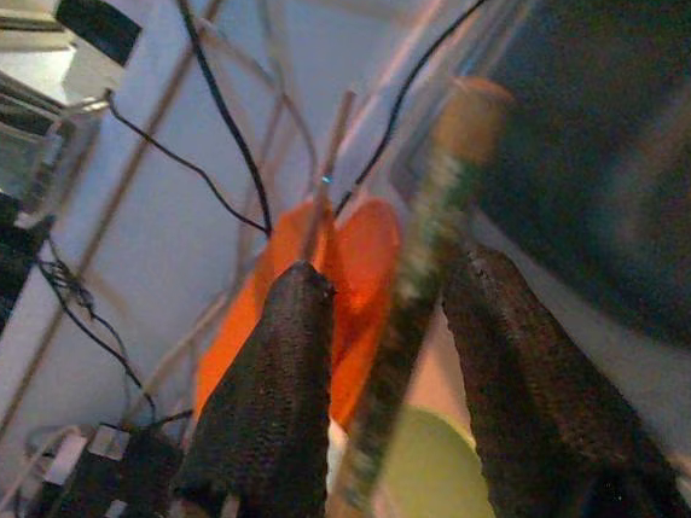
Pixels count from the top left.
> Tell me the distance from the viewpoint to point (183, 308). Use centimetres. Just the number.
52.2
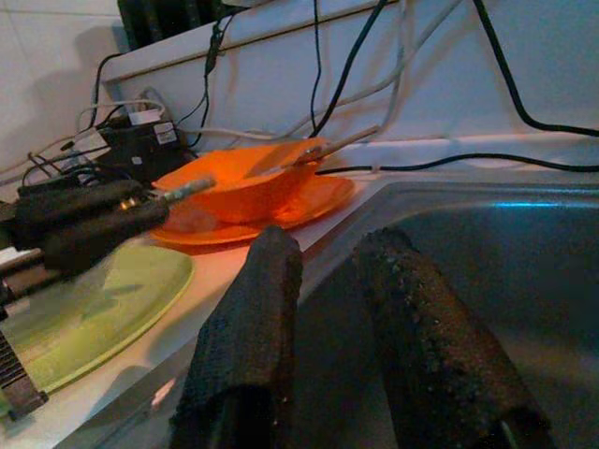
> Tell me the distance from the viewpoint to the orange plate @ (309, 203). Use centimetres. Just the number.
38.8
